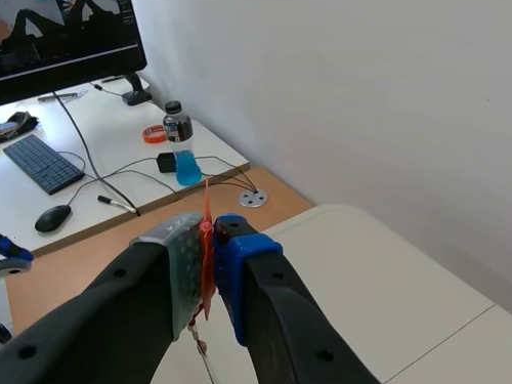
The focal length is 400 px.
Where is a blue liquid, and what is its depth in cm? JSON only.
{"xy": [187, 171], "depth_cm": 108.2}
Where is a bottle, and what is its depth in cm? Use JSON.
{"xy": [178, 129], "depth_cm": 98.5}
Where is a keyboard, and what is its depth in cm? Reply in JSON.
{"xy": [44, 165], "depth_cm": 122.5}
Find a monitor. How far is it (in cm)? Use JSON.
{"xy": [1, 40], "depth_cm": 113.6}
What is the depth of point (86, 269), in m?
0.88
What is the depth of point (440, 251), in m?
0.69
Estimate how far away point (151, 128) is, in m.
1.35
